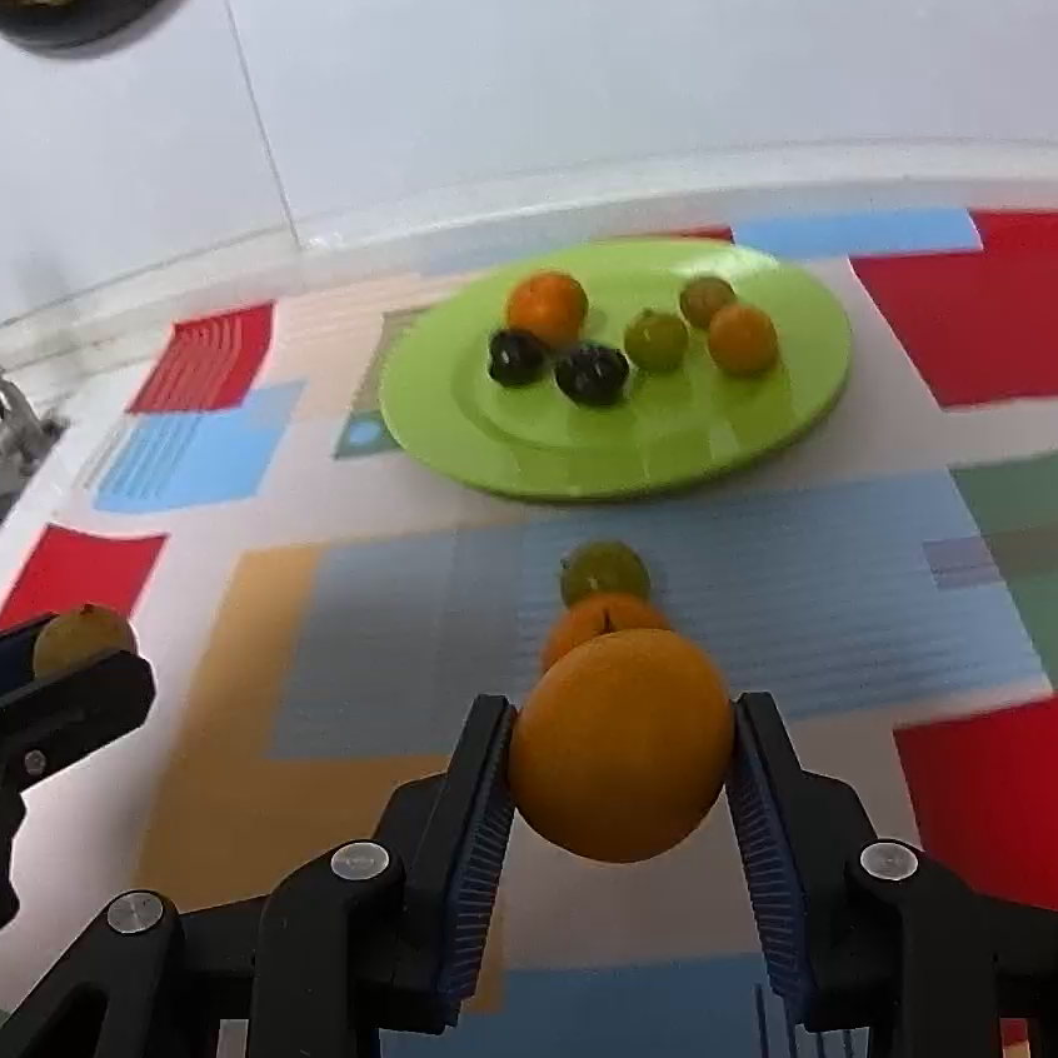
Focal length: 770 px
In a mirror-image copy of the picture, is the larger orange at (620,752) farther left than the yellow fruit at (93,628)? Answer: Yes.
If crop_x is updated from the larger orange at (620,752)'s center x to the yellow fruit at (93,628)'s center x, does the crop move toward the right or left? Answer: Left.
